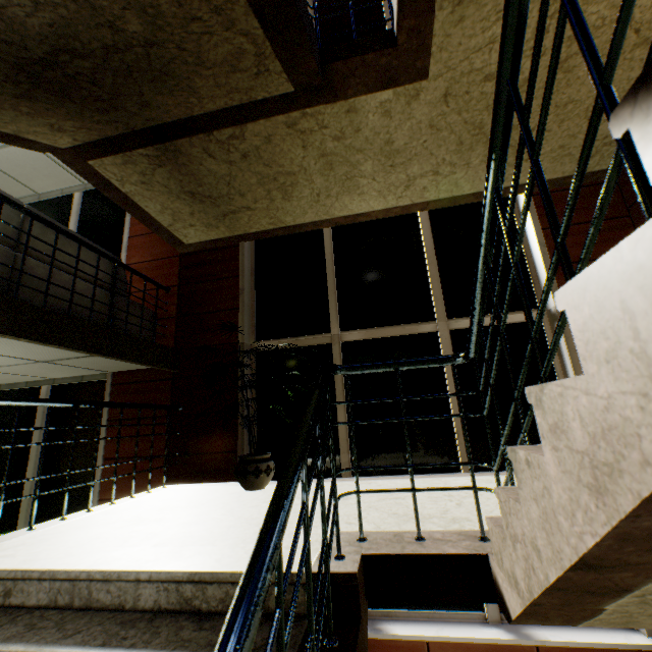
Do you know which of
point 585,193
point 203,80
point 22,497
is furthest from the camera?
point 585,193

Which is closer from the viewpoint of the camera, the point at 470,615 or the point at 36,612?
the point at 36,612

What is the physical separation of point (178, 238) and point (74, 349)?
2215mm

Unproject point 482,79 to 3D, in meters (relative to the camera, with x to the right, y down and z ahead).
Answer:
(1.32, -2.07, 2.74)

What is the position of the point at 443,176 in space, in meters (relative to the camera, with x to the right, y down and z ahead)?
(1.39, -1.76, 3.84)

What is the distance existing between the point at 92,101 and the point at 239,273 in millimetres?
2604

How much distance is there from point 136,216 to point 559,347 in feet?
17.7

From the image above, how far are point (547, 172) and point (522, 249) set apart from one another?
906 millimetres

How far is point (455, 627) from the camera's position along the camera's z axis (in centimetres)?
326

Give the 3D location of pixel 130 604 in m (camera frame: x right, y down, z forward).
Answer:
(-0.96, 1.37, 1.61)

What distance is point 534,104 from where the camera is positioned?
3000 mm

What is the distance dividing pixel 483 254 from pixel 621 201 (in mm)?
4150

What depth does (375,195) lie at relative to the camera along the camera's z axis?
4.07m

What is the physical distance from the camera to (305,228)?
15.3ft

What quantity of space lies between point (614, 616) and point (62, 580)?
8.11 ft

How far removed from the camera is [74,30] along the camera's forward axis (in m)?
1.64

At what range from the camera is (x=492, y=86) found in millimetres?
2801

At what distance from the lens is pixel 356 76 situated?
2.65 metres

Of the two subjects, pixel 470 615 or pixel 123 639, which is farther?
pixel 470 615

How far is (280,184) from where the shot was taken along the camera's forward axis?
3783mm

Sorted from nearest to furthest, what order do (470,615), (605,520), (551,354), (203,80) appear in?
1. (605,520)
2. (551,354)
3. (203,80)
4. (470,615)

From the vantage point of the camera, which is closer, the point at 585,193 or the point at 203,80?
the point at 203,80

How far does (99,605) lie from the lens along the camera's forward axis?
1.63 metres
